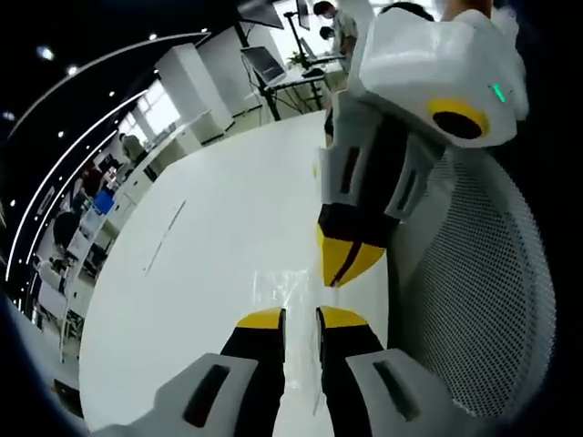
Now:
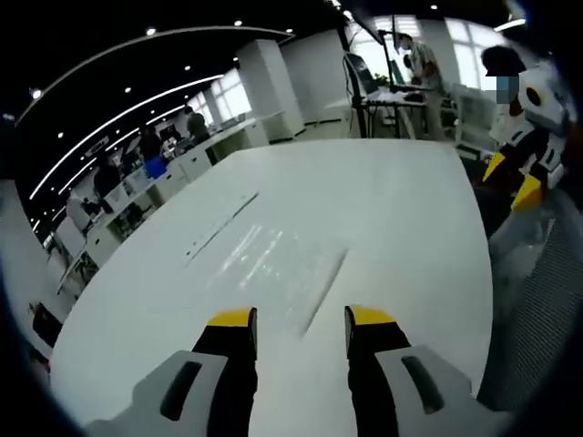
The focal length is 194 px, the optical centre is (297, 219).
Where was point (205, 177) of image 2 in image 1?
[147, 197]
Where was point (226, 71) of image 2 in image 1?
[149, 85]
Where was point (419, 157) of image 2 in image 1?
[319, 127]
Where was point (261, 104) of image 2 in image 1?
[188, 108]
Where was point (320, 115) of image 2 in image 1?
[246, 104]
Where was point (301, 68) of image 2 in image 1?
[221, 64]
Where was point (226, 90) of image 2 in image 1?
[153, 104]
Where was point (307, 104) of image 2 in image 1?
[232, 96]
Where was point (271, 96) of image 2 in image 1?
[196, 99]
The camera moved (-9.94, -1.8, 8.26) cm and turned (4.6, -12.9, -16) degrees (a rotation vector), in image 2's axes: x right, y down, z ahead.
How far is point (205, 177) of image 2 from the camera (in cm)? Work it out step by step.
In image 1: (147, 197)
Lens distortion: too large to triangulate
Estimated depth ≈ 93.6 cm
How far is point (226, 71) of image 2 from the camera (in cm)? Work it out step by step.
In image 1: (149, 85)
Lens distortion: too large to triangulate
Estimated depth ≈ 443.8 cm
